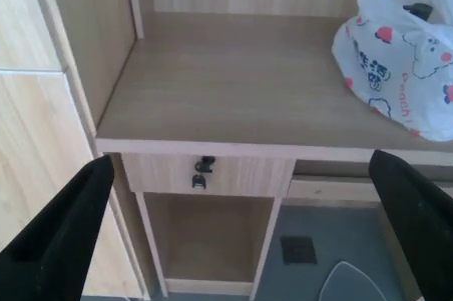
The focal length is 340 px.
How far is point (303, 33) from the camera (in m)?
0.72
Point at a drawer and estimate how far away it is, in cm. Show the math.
Location: (244, 176)
Opposite edges: (127, 172), (290, 178)
Size in the image = √((290 − 127)² + (178 − 172)²) = 163 px
Actual size ≈ 27.5 cm
Depth = focal length × actual size ÷ size in the image = 340 × 27.5 ÷ 163 = 57.4 cm
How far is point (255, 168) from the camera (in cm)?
54.8
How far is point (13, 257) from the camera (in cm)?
8.2
